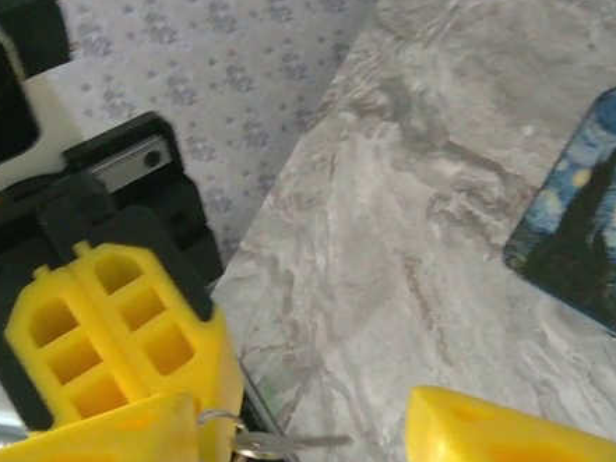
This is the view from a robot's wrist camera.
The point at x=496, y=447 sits 0.07 meters from the camera.
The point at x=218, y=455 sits 0.13 meters from the camera.
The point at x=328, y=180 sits 0.67 meters from the camera.
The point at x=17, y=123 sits 0.12 meters from the camera.
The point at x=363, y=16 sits 0.80 meters from the camera.
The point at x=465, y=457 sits 0.07 meters from the camera.
